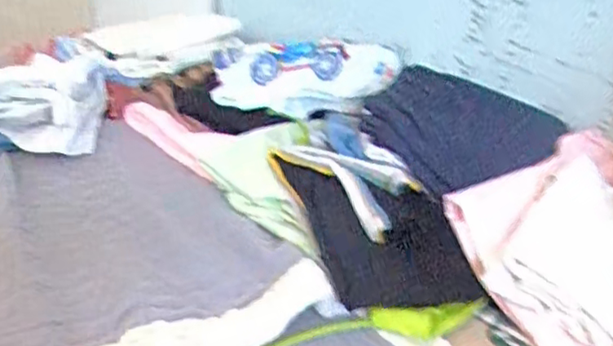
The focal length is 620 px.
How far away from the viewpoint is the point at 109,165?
2.474 ft

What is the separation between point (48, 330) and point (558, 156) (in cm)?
52.1

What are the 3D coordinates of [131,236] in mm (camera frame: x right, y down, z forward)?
(-178, 64, 634)

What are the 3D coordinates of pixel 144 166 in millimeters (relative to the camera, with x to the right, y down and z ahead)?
(-197, -8, 758)

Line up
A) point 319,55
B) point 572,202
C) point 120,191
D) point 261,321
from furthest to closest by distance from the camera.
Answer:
point 319,55, point 120,191, point 572,202, point 261,321

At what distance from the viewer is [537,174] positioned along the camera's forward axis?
2.116 feet

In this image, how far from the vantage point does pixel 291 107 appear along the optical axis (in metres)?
0.81

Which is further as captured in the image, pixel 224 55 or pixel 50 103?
pixel 224 55

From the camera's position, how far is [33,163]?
0.74 meters

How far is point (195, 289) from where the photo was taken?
0.56 metres

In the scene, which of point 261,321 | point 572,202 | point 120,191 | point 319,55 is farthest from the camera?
point 319,55

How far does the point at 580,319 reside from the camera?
0.53 m

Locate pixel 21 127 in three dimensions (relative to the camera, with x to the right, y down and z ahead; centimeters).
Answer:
(-34.9, -5.5, 76.3)

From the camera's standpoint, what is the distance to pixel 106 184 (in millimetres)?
715

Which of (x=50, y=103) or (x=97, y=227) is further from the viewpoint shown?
(x=50, y=103)

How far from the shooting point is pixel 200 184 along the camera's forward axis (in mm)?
729

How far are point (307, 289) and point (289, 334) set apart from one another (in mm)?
41

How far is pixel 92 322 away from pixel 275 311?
153 millimetres

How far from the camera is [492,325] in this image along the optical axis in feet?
1.89

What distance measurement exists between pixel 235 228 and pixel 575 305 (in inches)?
13.04

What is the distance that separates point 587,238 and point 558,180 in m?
0.08

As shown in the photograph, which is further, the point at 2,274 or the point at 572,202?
the point at 572,202

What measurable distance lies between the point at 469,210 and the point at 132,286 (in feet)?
1.06
